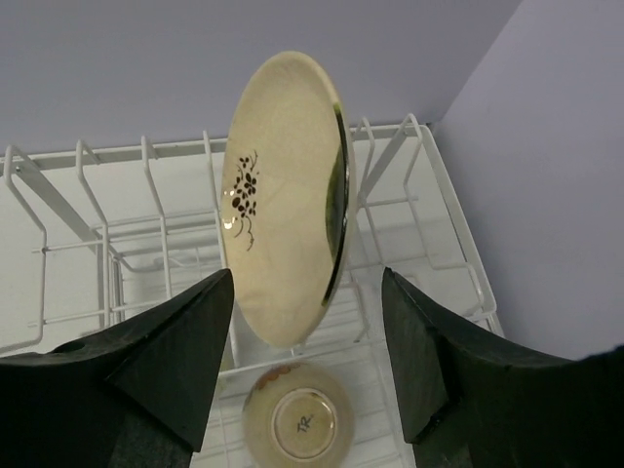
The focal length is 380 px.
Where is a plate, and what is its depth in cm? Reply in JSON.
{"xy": [287, 184], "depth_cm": 20.9}
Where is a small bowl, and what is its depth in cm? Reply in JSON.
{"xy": [297, 411], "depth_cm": 33.7}
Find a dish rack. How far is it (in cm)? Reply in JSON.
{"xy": [81, 270], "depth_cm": 45.5}
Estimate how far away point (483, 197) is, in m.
0.559
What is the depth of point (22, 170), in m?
0.248
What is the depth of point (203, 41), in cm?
39.8
